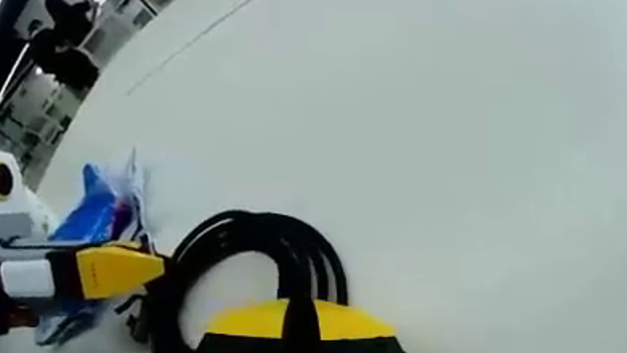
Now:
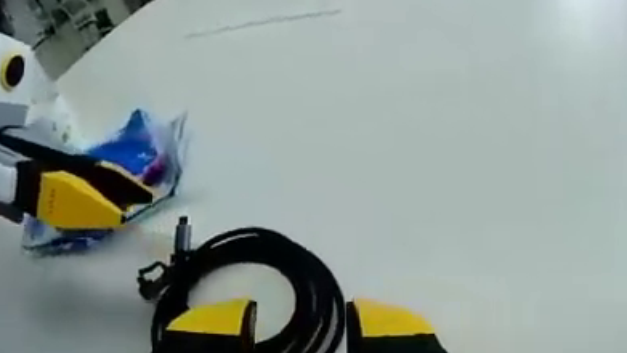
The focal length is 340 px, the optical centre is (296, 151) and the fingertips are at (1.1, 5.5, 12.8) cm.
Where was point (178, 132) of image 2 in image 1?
[131, 168]
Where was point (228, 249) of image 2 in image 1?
[199, 252]
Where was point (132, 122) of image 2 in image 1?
[87, 181]
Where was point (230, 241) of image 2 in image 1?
[197, 241]
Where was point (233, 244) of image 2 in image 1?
[202, 244]
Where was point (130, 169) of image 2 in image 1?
[100, 227]
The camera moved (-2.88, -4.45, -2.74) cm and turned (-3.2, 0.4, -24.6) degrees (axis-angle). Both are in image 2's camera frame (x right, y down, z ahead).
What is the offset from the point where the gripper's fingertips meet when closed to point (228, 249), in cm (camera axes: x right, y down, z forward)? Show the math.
In image 1: (199, 252)
Lens distortion: small
Corrected for the turn = (199, 252) rotated by (3.2, -0.4, 24.6) degrees = (169, 183)
Disparity in y = 183 − 249 = -66 px
Pixels from centre = 183 − 151 = 32 px
Depth = (focal length × move down − pixels from centre × move ahead) ÷ disparity = (340 × (-4.45) − 32 × (-2.74)) ÷ (-66) = (-1513 − (-87.68)) ÷ (-66) = -1425.32 ÷ (-66) = 21.6 cm
Right of the camera ≈ -4.5 cm
Down from the camera ≈ 6.5 cm
Offset = (right, down, depth) − fingertips = (-4.5, 6.5, 21.6) − (1.1, 5.5, 12.8) = (-5.6, 1.0, 8.8) cm
If I closed now, would that point be between the fingertips? no
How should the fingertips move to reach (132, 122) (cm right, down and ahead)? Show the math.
In image 1: (87, 181)
Lens distortion: too large to triangulate
Estimated depth ≈ 29.5 cm
Right of the camera ≈ -15.6 cm
Down from the camera ≈ -2.8 cm
Offset = (right, down, depth) − fingertips = (-15.6, -2.8, 29.5) − (1.1, 5.5, 12.8) = (-16.7, -8.3, 16.7) cm
If I closed now, would that point be between the fingertips? no
